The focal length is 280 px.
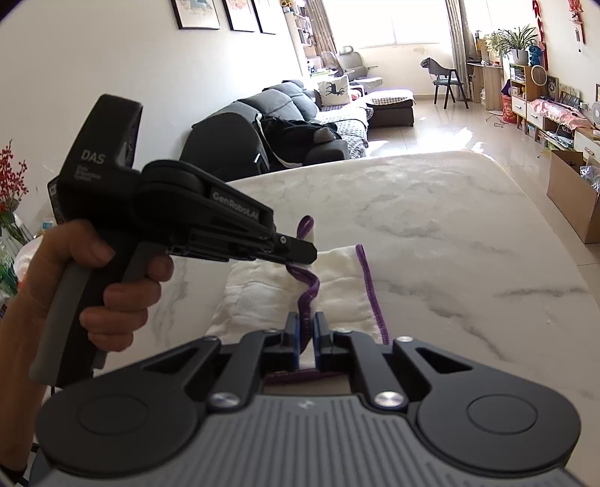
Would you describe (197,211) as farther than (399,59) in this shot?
No

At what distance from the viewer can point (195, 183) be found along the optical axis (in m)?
0.130

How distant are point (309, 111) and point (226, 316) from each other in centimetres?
261.3

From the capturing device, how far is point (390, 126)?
9.781 feet

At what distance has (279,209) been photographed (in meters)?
0.413

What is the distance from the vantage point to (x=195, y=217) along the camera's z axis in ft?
0.465

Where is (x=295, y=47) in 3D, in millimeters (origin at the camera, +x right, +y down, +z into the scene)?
(-197, -2858, 3174)

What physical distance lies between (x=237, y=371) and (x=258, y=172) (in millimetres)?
981

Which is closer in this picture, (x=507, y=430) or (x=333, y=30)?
(x=507, y=430)

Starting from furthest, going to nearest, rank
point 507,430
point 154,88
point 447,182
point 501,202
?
point 154,88 → point 447,182 → point 501,202 → point 507,430

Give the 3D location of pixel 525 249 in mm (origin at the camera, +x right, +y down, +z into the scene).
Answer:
(225, -1, 226)

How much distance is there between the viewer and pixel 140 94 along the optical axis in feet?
3.223

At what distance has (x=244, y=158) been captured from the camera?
3.651 feet

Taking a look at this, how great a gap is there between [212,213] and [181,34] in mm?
1793

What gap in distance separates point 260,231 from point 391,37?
507.2 cm

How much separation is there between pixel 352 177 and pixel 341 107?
2.786 m

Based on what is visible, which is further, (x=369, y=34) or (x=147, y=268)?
(x=369, y=34)

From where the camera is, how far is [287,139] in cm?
124.8

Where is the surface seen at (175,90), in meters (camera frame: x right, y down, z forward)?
(-0.729, -0.876, 1.216)

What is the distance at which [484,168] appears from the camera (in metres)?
0.368

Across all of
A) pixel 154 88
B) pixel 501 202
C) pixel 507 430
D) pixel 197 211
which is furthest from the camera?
pixel 154 88

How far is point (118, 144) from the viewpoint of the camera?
4.89 inches

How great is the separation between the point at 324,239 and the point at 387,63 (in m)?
4.783
